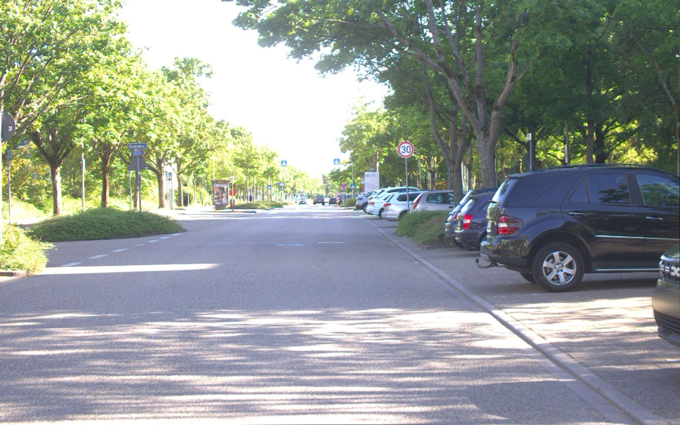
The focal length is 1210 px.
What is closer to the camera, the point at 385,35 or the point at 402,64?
the point at 385,35

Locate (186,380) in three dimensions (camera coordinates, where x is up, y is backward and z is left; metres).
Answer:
(-1.37, -9.72, 1.21)

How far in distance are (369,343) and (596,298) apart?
494 cm

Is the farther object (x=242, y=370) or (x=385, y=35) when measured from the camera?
(x=385, y=35)

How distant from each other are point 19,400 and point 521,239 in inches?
390

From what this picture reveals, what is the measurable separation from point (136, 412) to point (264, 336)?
4.31 meters

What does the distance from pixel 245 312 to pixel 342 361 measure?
4.34 m

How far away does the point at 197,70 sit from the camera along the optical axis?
78276mm

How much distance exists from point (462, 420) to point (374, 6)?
2235 centimetres

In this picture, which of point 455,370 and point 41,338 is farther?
point 41,338

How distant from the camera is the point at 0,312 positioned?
49.4 ft

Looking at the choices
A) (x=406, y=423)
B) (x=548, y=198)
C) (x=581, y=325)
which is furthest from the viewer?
(x=548, y=198)

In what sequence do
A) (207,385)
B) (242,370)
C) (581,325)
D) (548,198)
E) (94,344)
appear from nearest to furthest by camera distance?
(207,385)
(242,370)
(94,344)
(581,325)
(548,198)

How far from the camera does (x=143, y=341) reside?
12.3 m

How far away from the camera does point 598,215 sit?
17.1 meters

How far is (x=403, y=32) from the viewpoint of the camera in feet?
108

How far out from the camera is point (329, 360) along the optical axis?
35.7ft

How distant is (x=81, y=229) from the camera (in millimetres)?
41402

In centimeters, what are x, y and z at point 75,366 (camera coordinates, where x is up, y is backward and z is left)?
(-135, -1047, 226)

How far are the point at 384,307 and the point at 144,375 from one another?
236 inches

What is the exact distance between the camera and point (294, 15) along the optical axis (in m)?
30.7

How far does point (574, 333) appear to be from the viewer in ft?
40.8

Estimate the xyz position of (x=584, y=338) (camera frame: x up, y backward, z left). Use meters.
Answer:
(-1.29, -12.08, -2.46)
